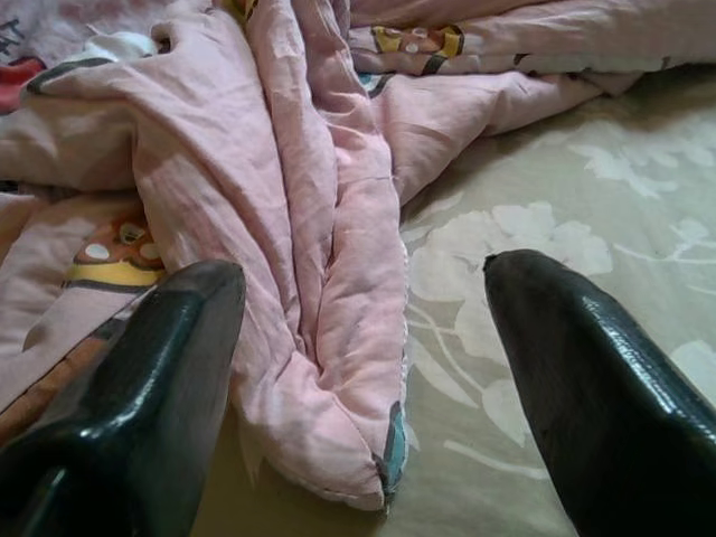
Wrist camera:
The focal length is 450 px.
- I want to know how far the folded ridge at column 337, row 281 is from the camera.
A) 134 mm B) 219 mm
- B) 219 mm
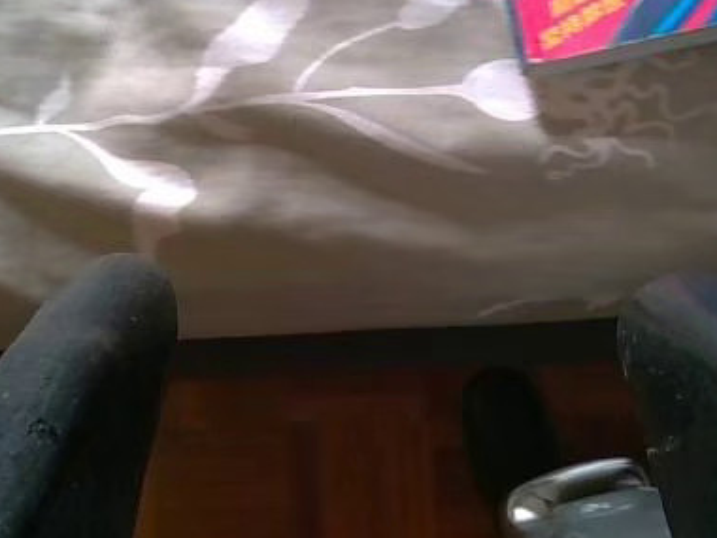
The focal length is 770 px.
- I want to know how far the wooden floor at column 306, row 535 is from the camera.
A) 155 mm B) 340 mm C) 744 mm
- C) 744 mm
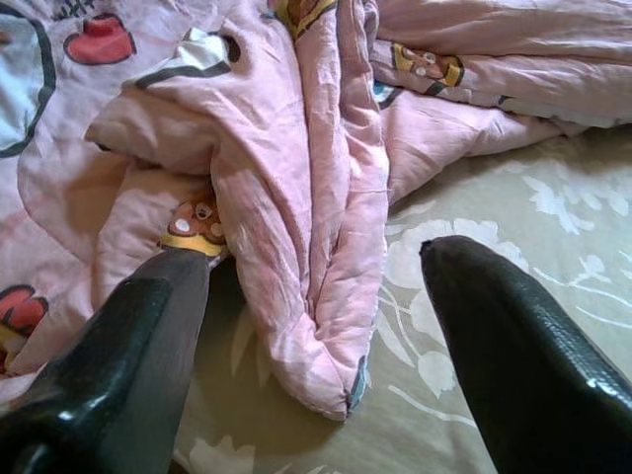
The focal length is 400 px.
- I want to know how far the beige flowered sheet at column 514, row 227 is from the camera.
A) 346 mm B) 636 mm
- A) 346 mm
